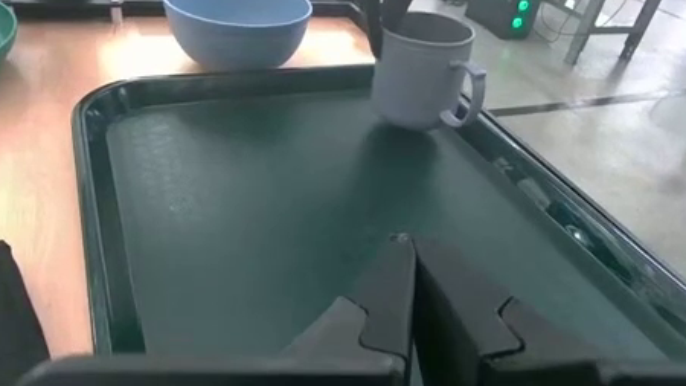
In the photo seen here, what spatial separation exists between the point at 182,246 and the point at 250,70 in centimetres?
23.2

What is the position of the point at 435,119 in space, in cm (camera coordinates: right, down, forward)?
(8.7, -6.8, 45.2)

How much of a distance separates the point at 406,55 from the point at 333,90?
0.13 meters

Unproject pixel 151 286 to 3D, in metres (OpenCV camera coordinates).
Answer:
(-0.111, 0.054, 0.293)

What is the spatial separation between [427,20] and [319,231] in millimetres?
242

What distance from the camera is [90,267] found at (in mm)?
278

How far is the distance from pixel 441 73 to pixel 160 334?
0.976 ft

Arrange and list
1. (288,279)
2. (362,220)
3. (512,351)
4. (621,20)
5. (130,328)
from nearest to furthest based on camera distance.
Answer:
(512,351) < (130,328) < (288,279) < (362,220) < (621,20)

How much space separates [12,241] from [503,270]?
1.038ft

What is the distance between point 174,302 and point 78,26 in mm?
435

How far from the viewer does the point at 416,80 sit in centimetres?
42.5

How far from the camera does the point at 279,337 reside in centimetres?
27.6

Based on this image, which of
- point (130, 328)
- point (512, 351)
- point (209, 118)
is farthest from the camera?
point (209, 118)

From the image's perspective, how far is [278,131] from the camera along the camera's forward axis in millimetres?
446

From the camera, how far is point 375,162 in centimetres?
42.9

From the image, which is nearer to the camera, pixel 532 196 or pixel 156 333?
pixel 156 333

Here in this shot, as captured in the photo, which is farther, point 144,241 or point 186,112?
point 186,112

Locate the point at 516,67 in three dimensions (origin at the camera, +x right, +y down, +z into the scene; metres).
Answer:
(1.003, -0.723, 2.766)

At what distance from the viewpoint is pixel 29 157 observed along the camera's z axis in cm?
37.3

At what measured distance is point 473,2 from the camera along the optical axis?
11.446 feet

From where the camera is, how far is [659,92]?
109.47 inches

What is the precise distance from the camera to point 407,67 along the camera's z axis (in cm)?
42.2
